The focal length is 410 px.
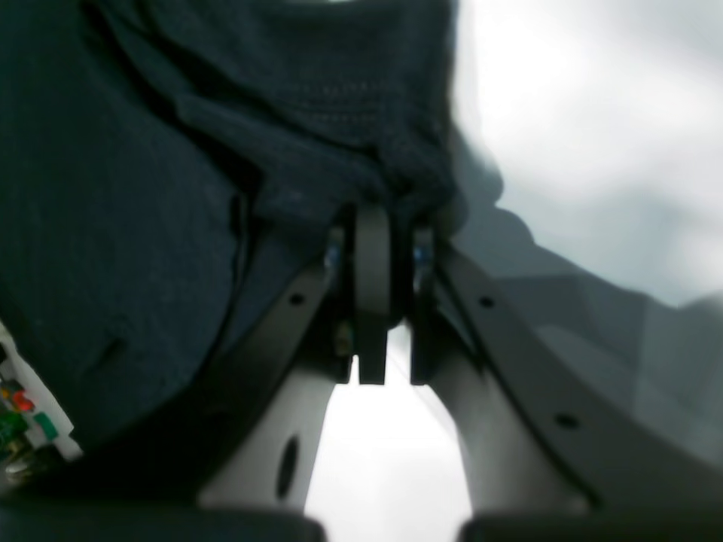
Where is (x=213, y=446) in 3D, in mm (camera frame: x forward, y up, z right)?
(54, -22, -19)

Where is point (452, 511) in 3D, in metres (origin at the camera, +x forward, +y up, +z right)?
(0.165, -0.098, 0.037)

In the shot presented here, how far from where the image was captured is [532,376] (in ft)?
0.21

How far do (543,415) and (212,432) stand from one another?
0.05 metres

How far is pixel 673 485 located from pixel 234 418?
56mm

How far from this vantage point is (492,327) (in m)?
0.07

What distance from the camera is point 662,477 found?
47 millimetres

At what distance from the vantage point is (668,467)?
0.05 m

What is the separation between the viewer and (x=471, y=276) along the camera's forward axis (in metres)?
0.09

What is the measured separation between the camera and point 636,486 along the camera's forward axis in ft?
0.15

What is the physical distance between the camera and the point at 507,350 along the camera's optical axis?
0.07 m

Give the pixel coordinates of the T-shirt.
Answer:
[132,189]

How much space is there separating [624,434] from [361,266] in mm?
61

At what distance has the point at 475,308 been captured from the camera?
0.08 meters
